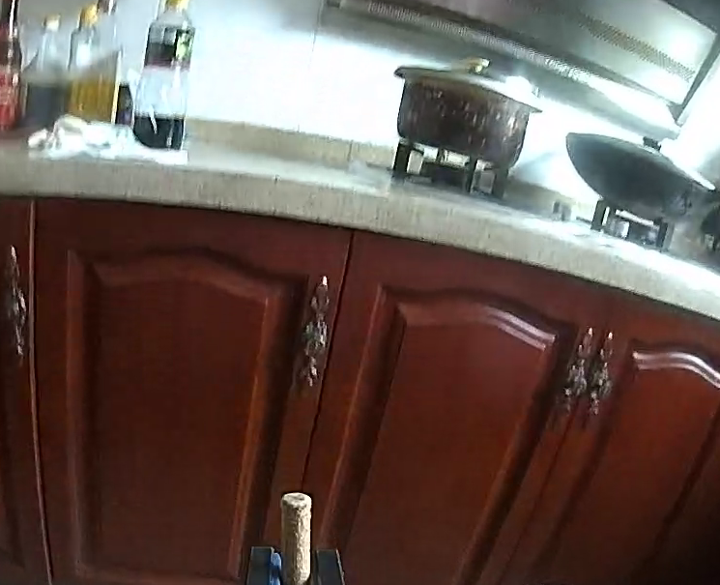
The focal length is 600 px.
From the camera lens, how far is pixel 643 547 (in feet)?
3.343

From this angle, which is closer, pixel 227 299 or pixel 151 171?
pixel 151 171

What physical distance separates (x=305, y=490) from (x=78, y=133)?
624mm

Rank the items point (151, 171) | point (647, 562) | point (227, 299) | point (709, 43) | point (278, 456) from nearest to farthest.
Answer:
point (151, 171) < point (227, 299) < point (278, 456) < point (647, 562) < point (709, 43)

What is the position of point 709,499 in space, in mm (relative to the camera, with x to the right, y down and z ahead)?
(721, 366, 1004)

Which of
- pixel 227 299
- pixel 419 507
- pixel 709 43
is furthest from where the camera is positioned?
pixel 709 43

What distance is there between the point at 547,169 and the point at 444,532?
2.878ft

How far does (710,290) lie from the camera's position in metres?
0.840

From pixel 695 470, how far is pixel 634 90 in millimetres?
873

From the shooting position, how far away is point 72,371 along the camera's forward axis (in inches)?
29.09

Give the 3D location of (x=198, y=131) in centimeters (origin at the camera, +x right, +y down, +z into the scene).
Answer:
(-32.1, -34.6, 118.3)

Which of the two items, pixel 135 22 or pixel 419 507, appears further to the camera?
pixel 135 22

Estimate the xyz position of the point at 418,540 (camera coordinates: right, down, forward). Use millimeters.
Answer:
(104, 402, 921)

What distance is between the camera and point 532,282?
0.809 meters

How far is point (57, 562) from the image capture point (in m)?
0.826

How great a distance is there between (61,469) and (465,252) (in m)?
0.657

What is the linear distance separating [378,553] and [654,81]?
122.4cm

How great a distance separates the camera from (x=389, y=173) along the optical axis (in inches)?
39.61

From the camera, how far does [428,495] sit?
89.4 centimetres

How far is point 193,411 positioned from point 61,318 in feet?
0.737

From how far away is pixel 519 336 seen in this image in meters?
0.832

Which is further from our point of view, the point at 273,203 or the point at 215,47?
the point at 215,47

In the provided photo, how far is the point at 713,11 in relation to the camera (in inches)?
42.71
